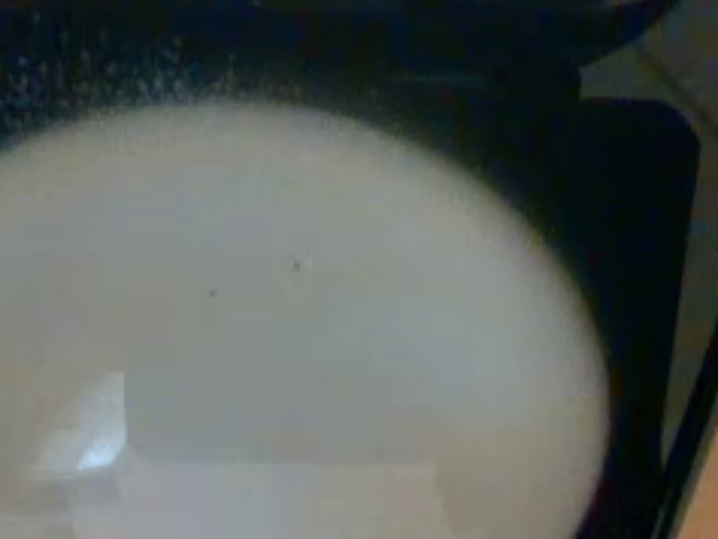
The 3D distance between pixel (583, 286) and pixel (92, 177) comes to 1.3 inches.
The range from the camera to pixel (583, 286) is 2.8 inches.
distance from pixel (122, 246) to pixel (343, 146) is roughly 0.6 inches
